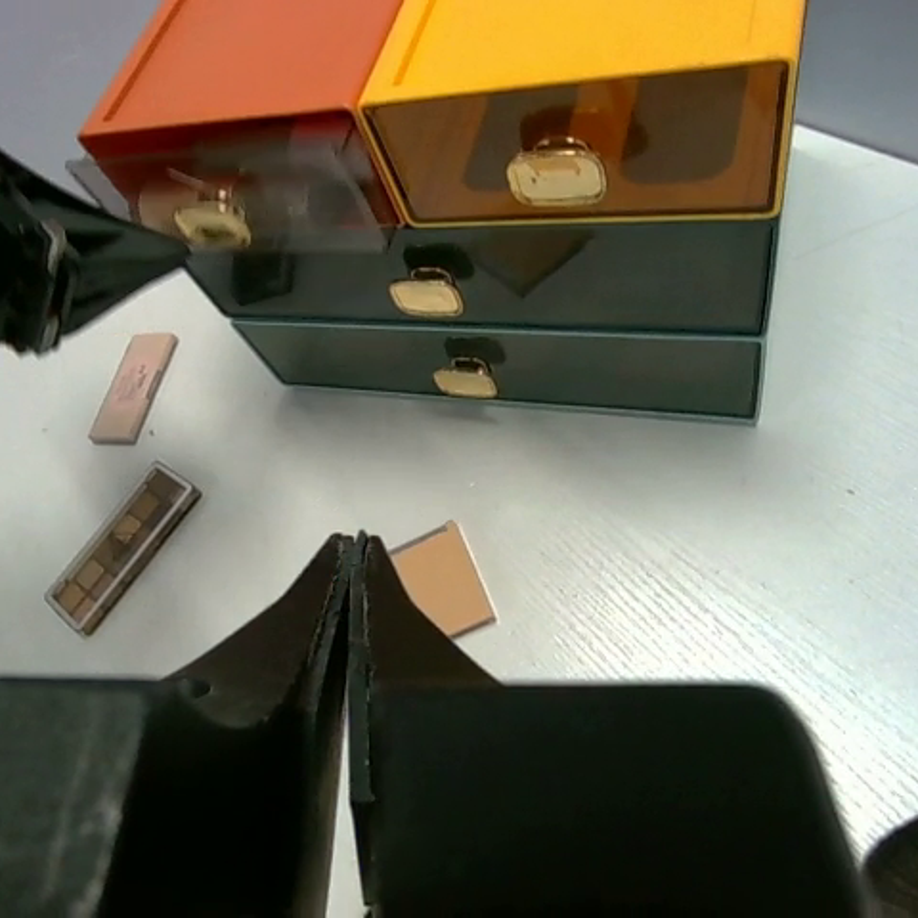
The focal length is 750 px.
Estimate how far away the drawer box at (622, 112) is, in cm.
28.3
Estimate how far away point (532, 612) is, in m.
0.423
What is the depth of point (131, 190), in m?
0.404
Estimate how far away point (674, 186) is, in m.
0.296
